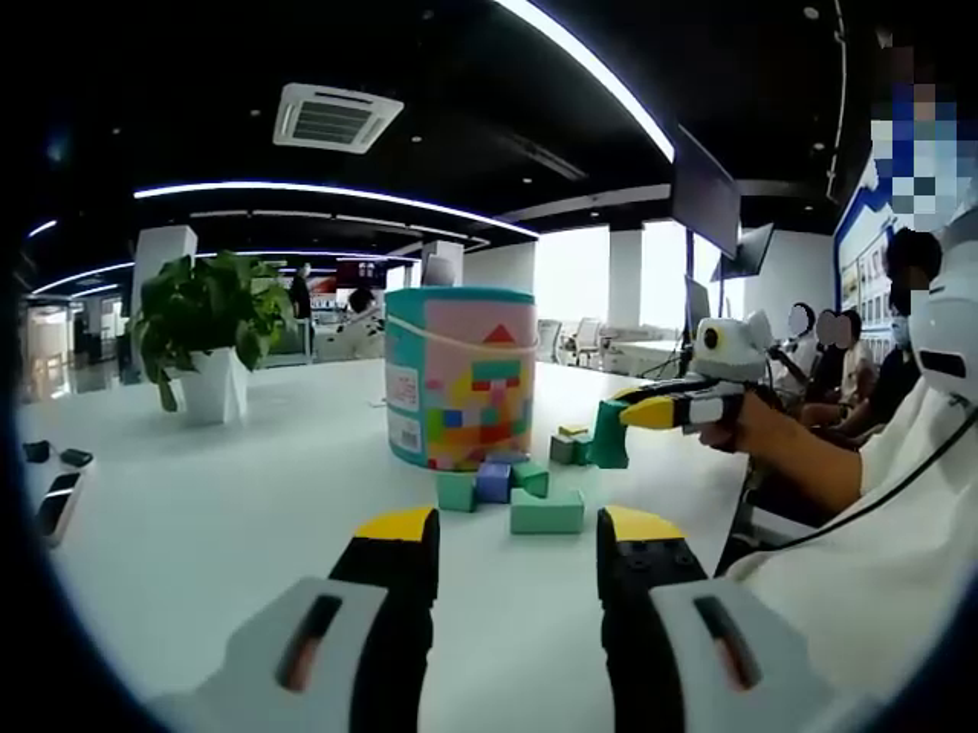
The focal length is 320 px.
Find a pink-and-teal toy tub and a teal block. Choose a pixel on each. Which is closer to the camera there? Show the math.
Pink-and-teal toy tub: at (459, 377), depth ≈ 33.1 cm
Teal block: at (610, 445), depth ≈ 27.2 cm
Depths: 27.2 < 33.1
Closer: teal block
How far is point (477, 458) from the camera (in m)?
0.354
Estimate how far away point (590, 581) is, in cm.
18.7
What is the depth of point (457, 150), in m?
3.018
